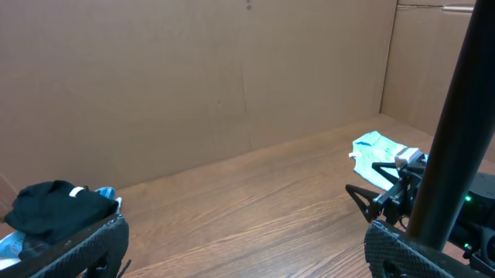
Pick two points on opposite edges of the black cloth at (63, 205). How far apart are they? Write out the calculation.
Actual size ≈ 17.8 cm
Edge pixels: (49, 243), (71, 184)
Apparent size = √((71 − 49)² + (243 − 184)²) = 63 px
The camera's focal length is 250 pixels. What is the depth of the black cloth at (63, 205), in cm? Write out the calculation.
Depth = focal length × actual size / apparent size = 250 × 17.8 / 63 = 70.6 cm
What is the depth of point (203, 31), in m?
0.78
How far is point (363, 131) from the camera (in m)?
1.09
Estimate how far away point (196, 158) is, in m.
0.98
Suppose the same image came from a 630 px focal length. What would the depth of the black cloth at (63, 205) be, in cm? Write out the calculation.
Depth = focal length × actual size / apparent size = 630 × 17.8 / 63 = 178.0 cm
